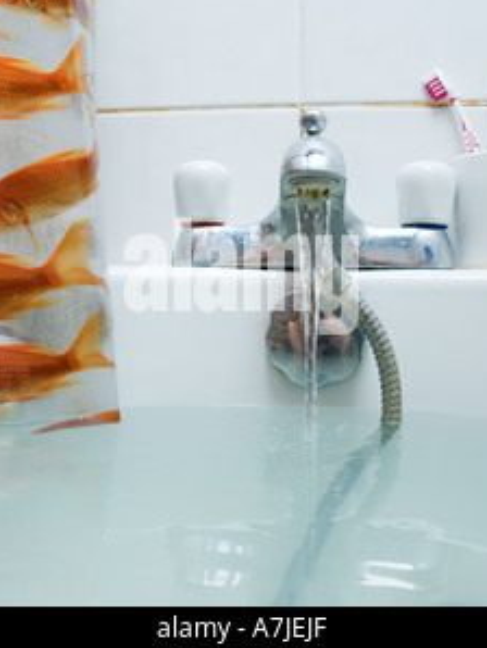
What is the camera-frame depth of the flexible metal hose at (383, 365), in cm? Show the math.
Edge pixels: (366, 302), (396, 430)
True span across the view ~ 11.2 cm
Span in the image = sqrt((396 - 366)**2 + (430 - 302)**2) = 131 px
Focal length ~ 500 px
Depth = focal length * true span / span in the image = 500 * 11.2 / 131 = 42.7 cm
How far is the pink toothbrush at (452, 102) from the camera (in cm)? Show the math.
Edge pixels: (429, 77), (478, 151)
True span across the view ~ 12.2 cm
Span in the image = sqrt((478 - 429)**2 + (151 - 77)**2) = 89 px
Depth = focal length * true span / span in the image = 500 * 12.2 / 89 = 68.5 cm
